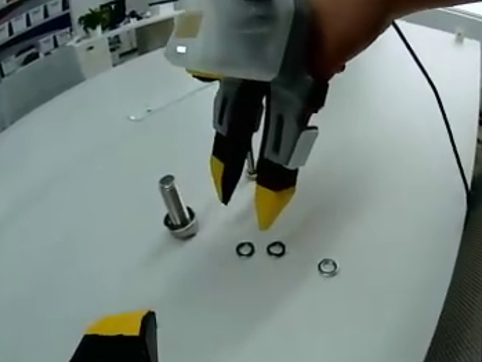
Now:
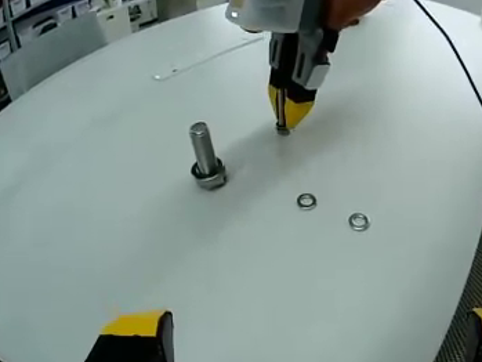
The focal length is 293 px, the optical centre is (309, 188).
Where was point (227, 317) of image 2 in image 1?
out of view
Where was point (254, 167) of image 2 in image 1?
[225, 215]
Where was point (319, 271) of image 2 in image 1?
[290, 320]
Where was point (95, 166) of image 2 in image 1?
[74, 213]
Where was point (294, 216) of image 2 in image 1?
[265, 265]
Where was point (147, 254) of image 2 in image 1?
[125, 306]
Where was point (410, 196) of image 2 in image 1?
[381, 237]
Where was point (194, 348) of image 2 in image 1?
out of view
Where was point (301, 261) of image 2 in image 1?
[272, 311]
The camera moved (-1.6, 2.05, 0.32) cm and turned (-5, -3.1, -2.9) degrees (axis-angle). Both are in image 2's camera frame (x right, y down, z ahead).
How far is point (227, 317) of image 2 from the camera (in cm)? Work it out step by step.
Same point in image 1: out of view, so can't triangulate
Depth by eye ≈ 19.1 cm
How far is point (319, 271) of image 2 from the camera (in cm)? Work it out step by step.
Same point in image 1: (290, 320)
Lens distortion: too large to triangulate
Depth by eye ≈ 22.3 cm
